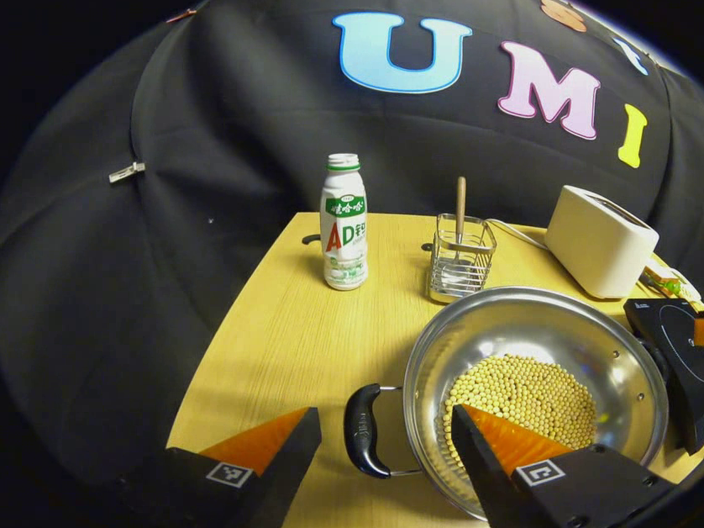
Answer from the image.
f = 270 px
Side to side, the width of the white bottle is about five centimetres.
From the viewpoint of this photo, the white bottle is twenty-eight centimetres away.
